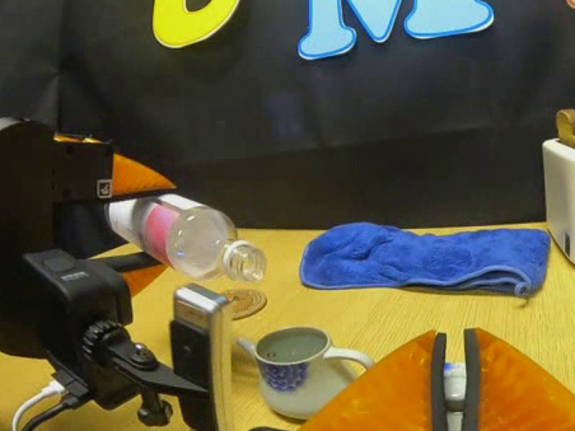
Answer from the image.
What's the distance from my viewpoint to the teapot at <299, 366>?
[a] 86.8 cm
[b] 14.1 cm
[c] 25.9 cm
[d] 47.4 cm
c
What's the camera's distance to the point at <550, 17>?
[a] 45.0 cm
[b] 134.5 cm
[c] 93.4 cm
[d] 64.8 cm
a
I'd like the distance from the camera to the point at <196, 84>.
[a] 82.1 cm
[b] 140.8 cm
a
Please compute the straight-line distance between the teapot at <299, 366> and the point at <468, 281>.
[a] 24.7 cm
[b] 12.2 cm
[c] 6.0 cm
a
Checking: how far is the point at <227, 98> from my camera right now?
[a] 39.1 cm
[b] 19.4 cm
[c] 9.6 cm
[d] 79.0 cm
d
